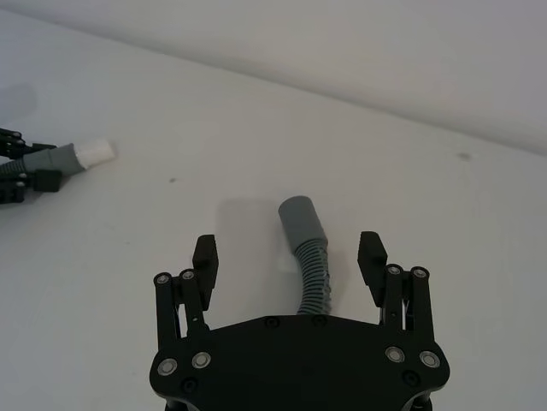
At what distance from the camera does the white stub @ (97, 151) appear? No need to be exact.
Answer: around 31 centimetres
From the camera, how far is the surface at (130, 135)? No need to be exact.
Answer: around 33 centimetres
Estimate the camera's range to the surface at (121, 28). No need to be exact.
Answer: around 43 centimetres
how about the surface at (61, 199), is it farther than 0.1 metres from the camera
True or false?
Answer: true
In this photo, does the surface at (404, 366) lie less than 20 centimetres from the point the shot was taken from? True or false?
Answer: true
